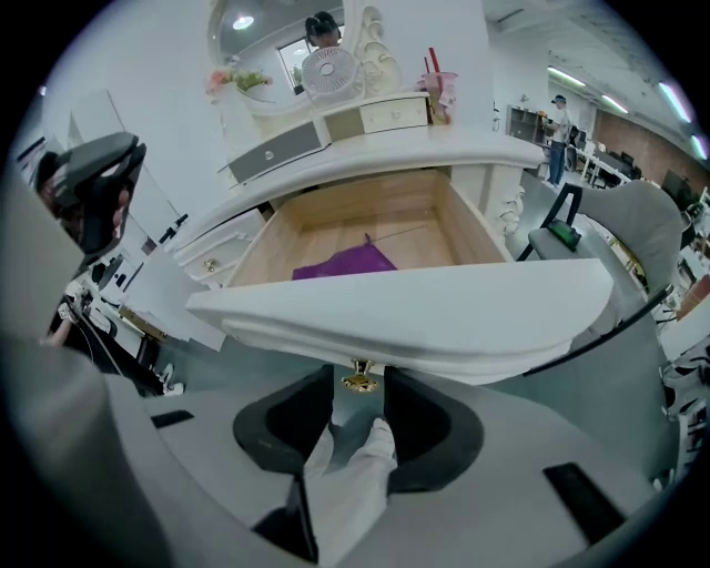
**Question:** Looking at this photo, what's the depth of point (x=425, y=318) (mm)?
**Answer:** 85 millimeters.

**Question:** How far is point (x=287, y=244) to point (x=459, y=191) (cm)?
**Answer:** Approximately 30.8 centimeters.

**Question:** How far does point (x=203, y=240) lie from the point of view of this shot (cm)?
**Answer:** Estimated at 30.3 centimeters.

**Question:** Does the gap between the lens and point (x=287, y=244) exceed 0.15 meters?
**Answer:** Yes

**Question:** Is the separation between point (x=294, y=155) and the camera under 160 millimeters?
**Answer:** No

